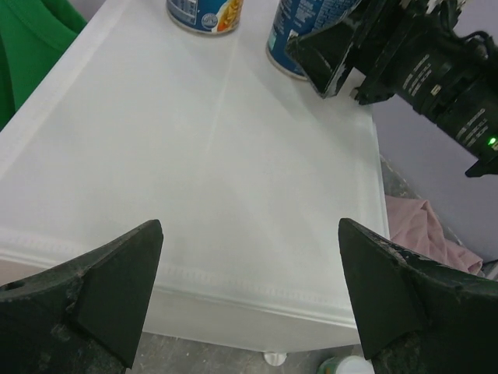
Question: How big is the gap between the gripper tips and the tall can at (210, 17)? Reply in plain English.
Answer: Measured at the fingertips, my distance to the tall can at (210, 17) is 10.2 inches.

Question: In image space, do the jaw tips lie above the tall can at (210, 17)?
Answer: No.

